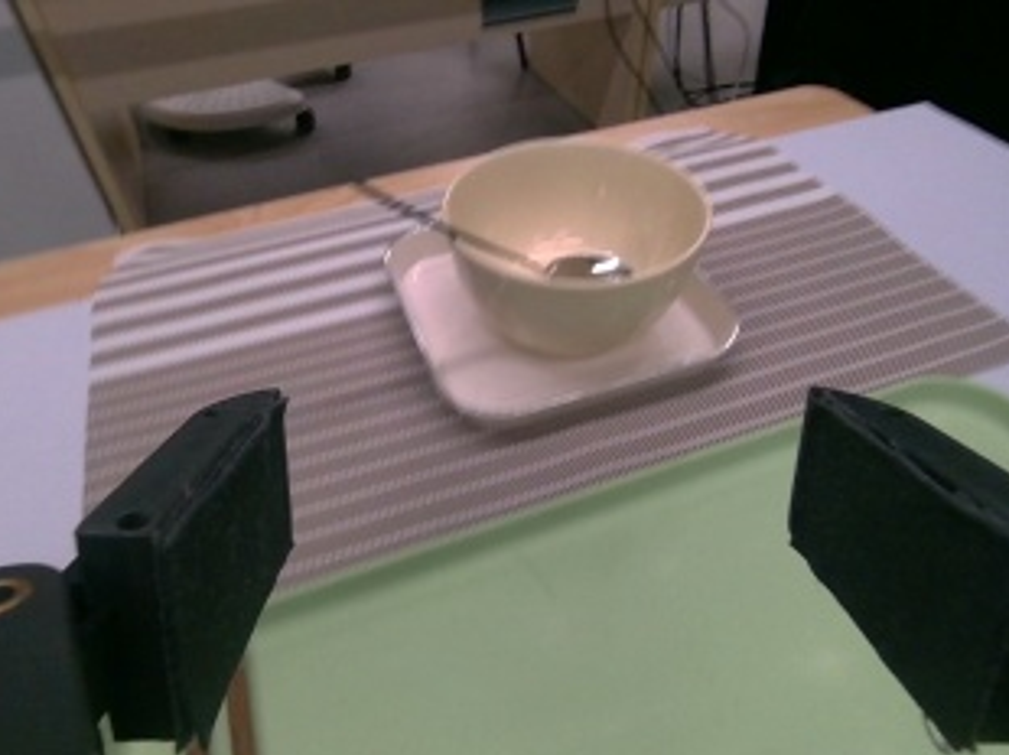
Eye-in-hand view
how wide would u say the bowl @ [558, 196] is About 11.3 centimetres.
